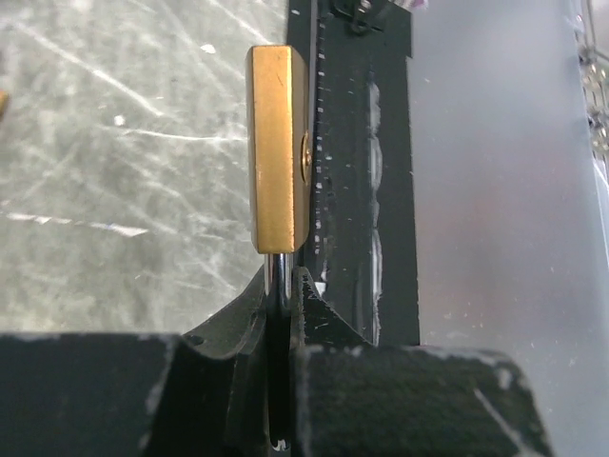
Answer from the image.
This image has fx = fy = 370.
Operator: Determine whether the spot at pixel column 230, row 84 is positioned at a distance of less than 20 cm from the camera.
Robot: No
Operator: How do the spot at pixel column 46, row 310 and the spot at pixel column 55, row 365 compare, which is closer to the camera?
Robot: The spot at pixel column 55, row 365
Operator: Under 90 cm from the camera, the spot at pixel column 552, row 123?
Robot: Yes
Operator: In this picture, how far from the camera is the spot at pixel column 386, row 123?
Robot: 40.4 cm
